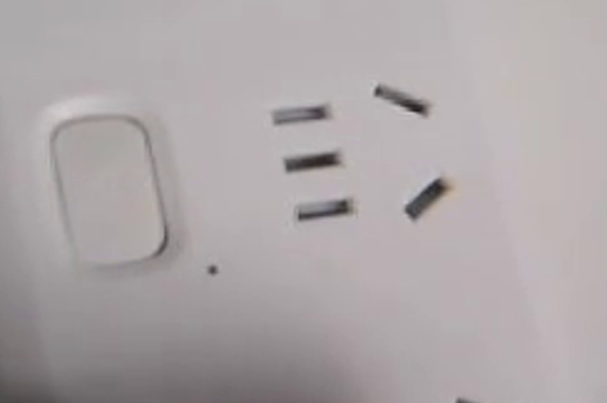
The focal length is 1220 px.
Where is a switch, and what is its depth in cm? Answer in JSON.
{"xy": [103, 160], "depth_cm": 14.8}
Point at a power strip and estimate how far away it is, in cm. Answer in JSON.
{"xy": [230, 227], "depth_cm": 15.1}
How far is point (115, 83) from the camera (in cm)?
15.1
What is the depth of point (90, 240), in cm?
14.5
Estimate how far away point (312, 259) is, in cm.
15.4
